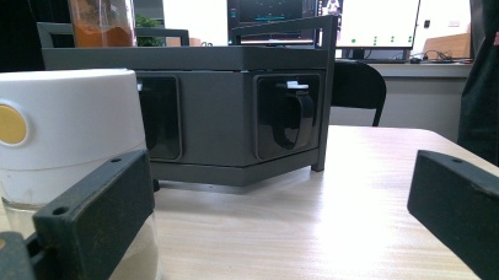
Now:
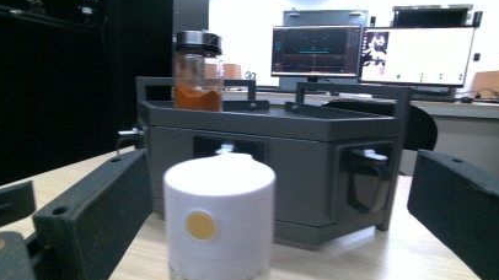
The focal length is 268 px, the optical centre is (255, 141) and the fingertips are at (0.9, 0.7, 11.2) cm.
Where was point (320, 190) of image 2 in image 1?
[240, 127]
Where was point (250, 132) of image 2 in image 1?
[159, 67]
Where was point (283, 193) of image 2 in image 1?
[200, 133]
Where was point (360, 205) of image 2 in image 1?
[289, 143]
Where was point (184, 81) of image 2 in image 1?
[81, 15]
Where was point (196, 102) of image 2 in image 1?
[98, 39]
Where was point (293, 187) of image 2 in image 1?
[210, 125]
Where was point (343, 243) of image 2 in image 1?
[274, 185]
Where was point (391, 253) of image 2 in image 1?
[325, 189]
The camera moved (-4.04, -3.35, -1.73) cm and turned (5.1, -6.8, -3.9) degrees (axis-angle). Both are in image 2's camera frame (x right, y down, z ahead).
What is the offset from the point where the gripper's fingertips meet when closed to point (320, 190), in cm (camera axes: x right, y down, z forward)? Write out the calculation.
In image 1: (240, 127)
Lens distortion: small
Without the rotation = (240, 127) rotated by (-5.1, 6.8, 3.9) degrees = (272, 151)
Parallax in x = 272 - 320 = -48 px
Pixels from centre = 272 - 255 = 17 px
Depth = (focal length * move right - pixels from centre * move ahead) / parallax = (268 * (-4.04) - 17 * (-1.73)) / (-48) = (-1082.72 - (-29.41)) / (-48) = -1053.31 / (-48) = 21.9 cm
Right of the camera = (x - centre x) * depth / focal length = (320 - 255) * 21.9 / 268 = 5.3 cm
Down from the camera = (y - centre y) * depth / focal length = (190 - 141) * 21.9 / 268 = 4.0 cm
From the fingertips = (right, down, depth) - fingertips = (5.3, 4.0, 21.9) - (0.9, 0.7, 11.2) = (4.4, 3.3, 10.7) cm
Is that point where the fingertips would close? no
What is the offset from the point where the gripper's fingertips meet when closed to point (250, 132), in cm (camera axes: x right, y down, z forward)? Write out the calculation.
In image 1: (159, 67)
Lens distortion: small
Without the rotation = (159, 67) rotated by (-5.1, 6.8, 3.9) degrees = (199, 89)
Parallax in x = 199 - 250 = -51 px
Pixels from centre = 199 - 255 = -56 px
Depth = (focal length * move right - pixels from centre * move ahead) / parallax = (268 * (-4.04) - (-56) * (-1.73)) / (-51) = (-1082.72 - 96.88) / (-51) = -1179.6 / (-51) = 23.1 cm
Right of the camera = (x - centre x) * depth / focal length = (250 - 255) * 23.1 / 268 = -0.4 cm
Down from the camera = (y - centre y) * depth / focal length = (132 - 141) * 23.1 / 268 = -0.8 cm
From the fingertips = (right, down, depth) - fingertips = (-0.4, -0.8, 23.1) - (0.9, 0.7, 11.2) = (-1.3, -1.5, 11.9) cm
Is that point where the fingertips would close? no
